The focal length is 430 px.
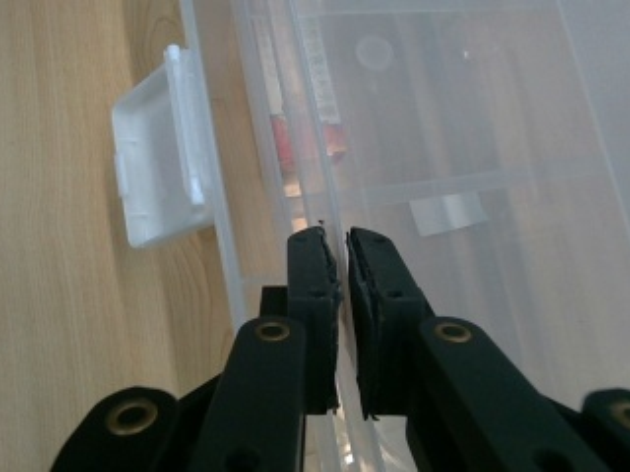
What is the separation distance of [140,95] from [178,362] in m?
0.136

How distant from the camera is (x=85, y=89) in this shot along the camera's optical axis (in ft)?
0.780

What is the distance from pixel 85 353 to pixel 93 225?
0.221 ft

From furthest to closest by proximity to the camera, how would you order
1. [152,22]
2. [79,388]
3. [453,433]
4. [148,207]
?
[152,22], [79,388], [148,207], [453,433]

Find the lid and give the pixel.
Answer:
[491,148]

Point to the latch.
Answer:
(162,148)

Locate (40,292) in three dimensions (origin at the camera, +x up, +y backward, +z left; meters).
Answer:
(-0.029, -0.213, 0.142)

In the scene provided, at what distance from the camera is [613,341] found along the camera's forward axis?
0.797ft

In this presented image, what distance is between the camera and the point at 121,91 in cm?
24.3

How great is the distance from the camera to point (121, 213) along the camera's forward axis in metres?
0.230

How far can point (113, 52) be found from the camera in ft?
0.806

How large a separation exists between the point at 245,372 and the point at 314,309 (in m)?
0.022

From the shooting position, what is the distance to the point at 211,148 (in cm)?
14.9

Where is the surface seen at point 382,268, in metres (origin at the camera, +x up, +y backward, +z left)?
(-0.007, -0.089, -0.014)

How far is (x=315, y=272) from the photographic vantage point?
0.089 m

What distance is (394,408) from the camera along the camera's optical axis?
0.081 meters

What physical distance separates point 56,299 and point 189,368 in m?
0.078

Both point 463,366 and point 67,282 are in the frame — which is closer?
point 463,366

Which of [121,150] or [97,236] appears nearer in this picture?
[121,150]

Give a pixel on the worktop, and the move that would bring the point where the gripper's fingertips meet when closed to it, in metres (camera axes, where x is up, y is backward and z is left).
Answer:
(20, 244), offset (0.004, -0.102, 0.158)
